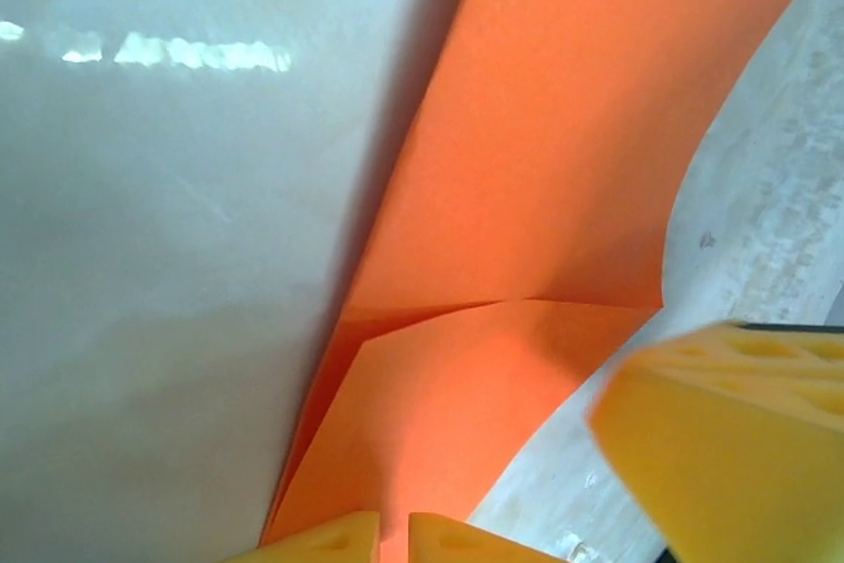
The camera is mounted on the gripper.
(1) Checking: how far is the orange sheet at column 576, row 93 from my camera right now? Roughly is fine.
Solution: 0.09 m.
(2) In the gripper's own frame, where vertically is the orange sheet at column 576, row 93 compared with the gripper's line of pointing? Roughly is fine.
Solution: Up: 0.07 m.
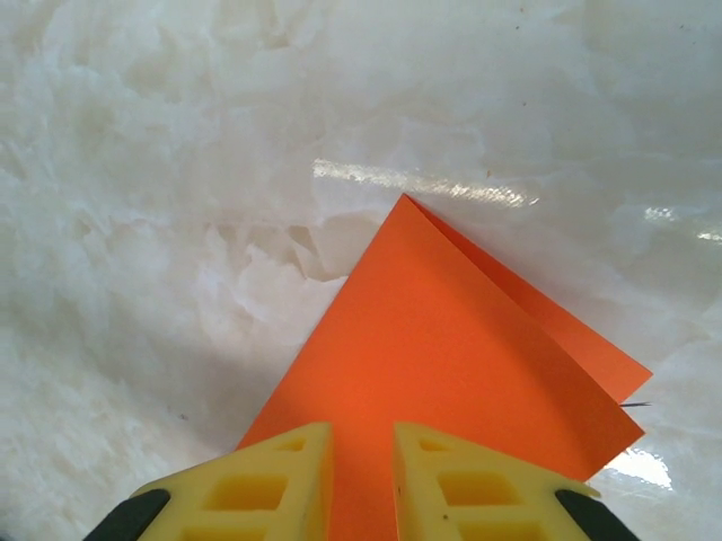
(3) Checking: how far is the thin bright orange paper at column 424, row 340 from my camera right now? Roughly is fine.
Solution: 0.16 m.
